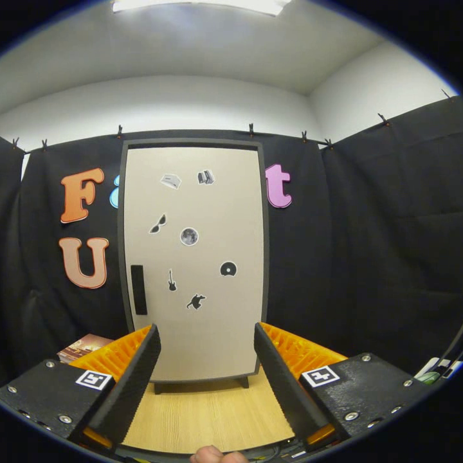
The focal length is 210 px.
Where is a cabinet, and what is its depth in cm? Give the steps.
Position in the image: (194, 257)
Edges: (123, 261), (268, 258)
Size in pixels = √((268 − 123)² + (261 − 258)²) = 145 px
Real size ≈ 27.3 cm
Depth = focal length × real size ÷ size in pixels = 210 × 27.3 ÷ 145 = 39.5 cm
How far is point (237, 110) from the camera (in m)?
1.232
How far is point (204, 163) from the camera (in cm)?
37.3
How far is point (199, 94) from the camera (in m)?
1.192
